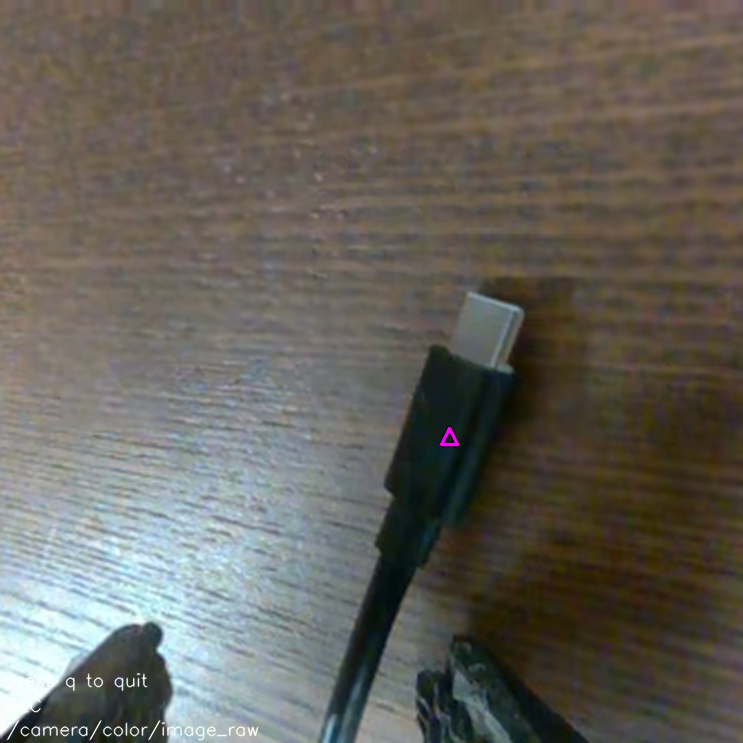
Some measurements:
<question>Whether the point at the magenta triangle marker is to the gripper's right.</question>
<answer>Yes</answer>
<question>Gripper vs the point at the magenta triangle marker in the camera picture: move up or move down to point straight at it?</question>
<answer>Nudge it up.</answer>
